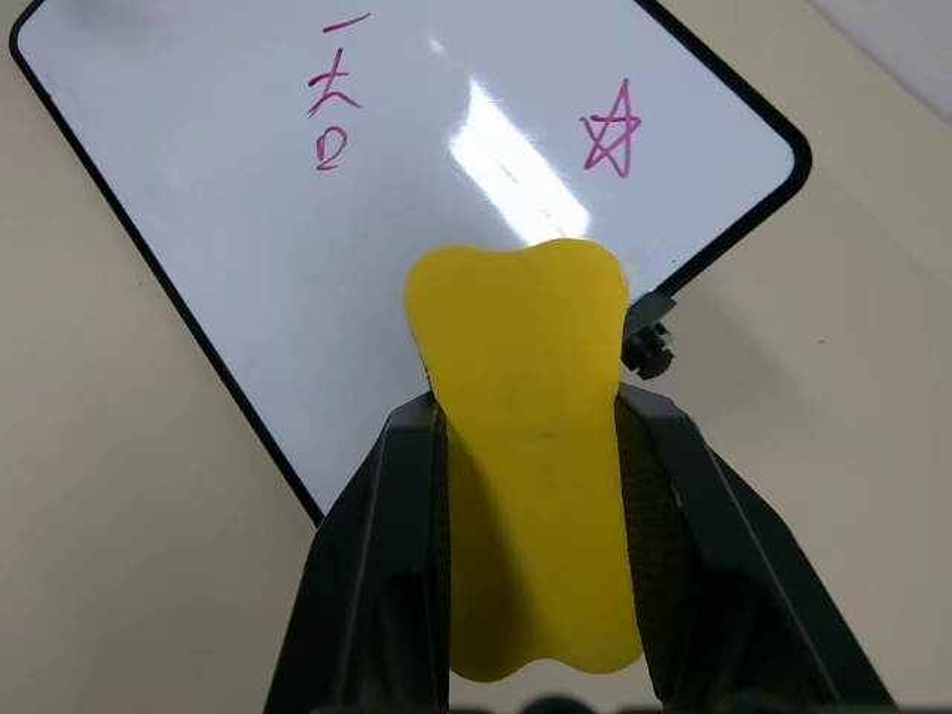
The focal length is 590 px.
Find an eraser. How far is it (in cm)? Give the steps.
Location: (528, 448)
Opposite edges: (513, 251), (541, 657)
Apparent span = sqrt((541 - 513)^2 + (657 - 251)^2) = 407 px
True span ≈ 6.2 cm
Depth = focal length * true span / apparent span = 590 * 6.2 / 407 = 9.0 cm
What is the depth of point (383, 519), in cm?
6.6
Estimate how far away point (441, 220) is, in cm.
20.1
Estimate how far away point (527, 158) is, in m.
0.195
